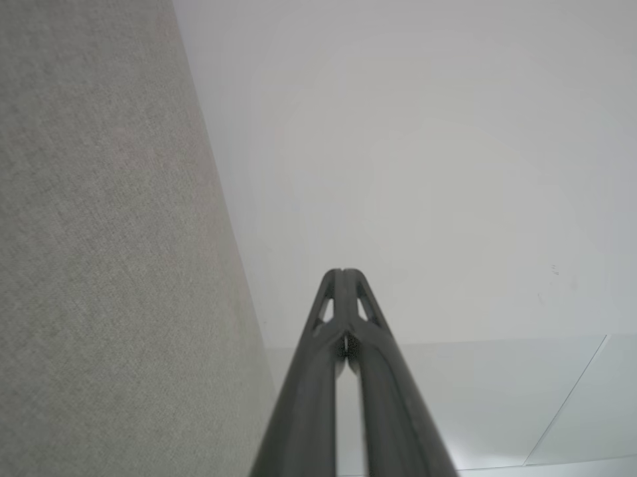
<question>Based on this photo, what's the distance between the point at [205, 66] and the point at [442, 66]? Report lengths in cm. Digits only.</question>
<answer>34.2</answer>
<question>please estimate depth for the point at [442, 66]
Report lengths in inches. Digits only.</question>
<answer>16.7</answer>
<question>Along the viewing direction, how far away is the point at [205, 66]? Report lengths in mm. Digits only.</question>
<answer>480</answer>
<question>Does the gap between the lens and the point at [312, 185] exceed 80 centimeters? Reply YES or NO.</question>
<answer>NO</answer>
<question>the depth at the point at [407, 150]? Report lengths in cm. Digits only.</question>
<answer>50.3</answer>
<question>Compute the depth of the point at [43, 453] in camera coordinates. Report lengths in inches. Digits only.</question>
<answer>6.3</answer>
